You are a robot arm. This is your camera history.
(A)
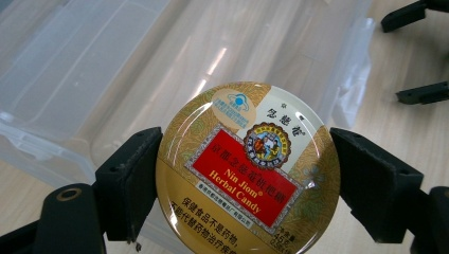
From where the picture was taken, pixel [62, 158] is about 23.1 cm away.
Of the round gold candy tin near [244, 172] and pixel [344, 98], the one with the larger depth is pixel [344, 98].
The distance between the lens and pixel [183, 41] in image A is 27.6 cm.
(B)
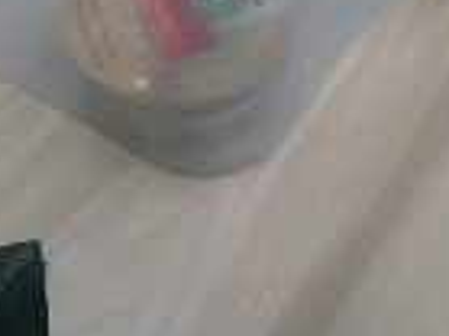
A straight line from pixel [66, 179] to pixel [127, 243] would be 2.9 cm long.
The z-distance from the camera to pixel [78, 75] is 20.8 cm.
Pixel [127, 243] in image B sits 20.4 cm from the camera.
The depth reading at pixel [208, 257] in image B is 20.2 cm.
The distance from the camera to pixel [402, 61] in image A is 27.3 cm.
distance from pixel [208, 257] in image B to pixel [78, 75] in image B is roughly 6.4 cm
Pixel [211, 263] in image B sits 20.1 cm from the camera.
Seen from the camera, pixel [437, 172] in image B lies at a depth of 21.7 cm.
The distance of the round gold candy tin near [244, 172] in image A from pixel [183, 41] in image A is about 23.4 cm.
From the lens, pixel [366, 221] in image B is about 20.8 cm away.
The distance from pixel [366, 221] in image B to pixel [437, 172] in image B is 2.9 cm.
